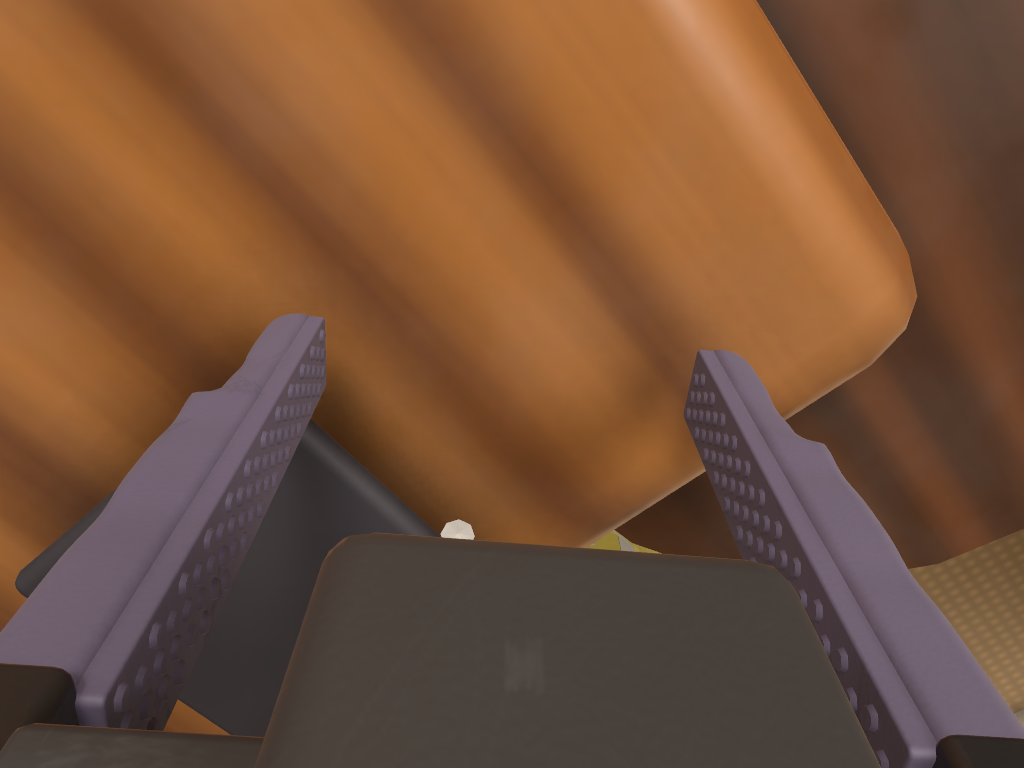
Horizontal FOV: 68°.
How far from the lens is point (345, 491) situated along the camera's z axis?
17.4 cm

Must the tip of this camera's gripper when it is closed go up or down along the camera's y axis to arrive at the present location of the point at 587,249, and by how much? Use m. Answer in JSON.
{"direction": "up", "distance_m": 0.027}

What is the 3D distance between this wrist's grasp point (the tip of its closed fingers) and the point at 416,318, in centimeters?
2.7

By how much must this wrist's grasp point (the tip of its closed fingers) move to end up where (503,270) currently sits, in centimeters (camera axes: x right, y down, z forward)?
(-0.1, -2.2, 0.5)

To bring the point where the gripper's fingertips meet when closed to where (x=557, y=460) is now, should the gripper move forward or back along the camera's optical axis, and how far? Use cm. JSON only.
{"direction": "forward", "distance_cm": 2.9}

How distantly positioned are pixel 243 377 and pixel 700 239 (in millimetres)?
102

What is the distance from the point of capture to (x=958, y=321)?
0.245m

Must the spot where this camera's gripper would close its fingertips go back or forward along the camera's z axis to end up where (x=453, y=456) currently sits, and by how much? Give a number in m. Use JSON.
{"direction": "forward", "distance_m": 0.028}

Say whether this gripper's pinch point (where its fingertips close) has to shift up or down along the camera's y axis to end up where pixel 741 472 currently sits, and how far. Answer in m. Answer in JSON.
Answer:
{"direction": "down", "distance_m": 0.019}

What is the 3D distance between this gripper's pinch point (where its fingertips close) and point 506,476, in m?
0.042

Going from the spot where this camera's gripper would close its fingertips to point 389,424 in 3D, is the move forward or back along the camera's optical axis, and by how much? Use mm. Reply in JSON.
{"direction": "forward", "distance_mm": 24}

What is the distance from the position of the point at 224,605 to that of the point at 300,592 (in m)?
0.020

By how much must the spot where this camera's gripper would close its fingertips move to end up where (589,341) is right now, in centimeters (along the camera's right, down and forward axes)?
(1.9, -0.6, 1.3)

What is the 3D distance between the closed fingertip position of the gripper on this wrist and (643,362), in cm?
3.6

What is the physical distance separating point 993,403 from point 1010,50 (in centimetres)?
11.3

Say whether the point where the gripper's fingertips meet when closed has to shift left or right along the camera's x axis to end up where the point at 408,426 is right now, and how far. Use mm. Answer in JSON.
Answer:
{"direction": "left", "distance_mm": 26}

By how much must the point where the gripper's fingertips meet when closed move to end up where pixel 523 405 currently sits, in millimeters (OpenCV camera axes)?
(3, 9, 21)

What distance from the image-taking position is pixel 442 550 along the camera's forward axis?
49 millimetres

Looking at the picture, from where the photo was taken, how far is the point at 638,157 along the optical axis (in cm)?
16.3

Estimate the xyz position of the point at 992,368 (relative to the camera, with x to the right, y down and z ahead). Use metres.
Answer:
(0.159, -0.005, 0.253)
